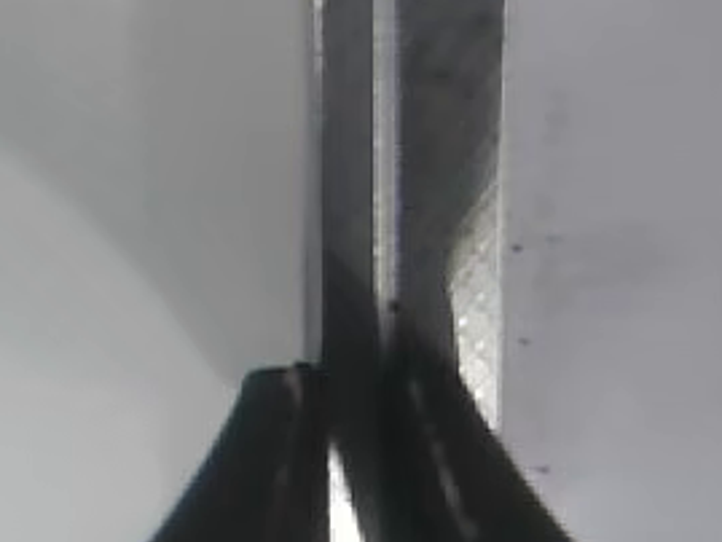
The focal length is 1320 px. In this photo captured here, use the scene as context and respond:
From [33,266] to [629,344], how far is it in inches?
2.14

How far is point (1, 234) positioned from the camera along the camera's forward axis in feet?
0.384

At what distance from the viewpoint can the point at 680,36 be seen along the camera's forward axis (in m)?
0.110

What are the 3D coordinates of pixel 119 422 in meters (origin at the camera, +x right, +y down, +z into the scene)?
(-0.023, 0.014, 0.126)

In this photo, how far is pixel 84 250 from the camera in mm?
118

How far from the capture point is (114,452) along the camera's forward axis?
0.418 feet

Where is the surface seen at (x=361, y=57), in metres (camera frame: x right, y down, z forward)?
(0.000, -0.018, 0.108)

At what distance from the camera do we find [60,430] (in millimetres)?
126

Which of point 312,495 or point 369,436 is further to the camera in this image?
point 369,436

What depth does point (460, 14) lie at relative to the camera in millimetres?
106

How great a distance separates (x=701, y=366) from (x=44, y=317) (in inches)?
2.38

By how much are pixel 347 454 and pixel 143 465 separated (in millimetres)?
20

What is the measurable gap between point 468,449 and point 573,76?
3.2 cm

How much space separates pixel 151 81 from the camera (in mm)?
111

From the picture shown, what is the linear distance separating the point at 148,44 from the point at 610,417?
55 millimetres

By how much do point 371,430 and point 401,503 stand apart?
26 millimetres

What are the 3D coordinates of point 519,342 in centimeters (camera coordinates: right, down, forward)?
(1.4, 0.6, 12.1)

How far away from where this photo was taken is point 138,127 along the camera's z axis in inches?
4.44

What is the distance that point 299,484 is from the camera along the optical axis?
0.316 ft

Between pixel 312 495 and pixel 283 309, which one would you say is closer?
pixel 312 495
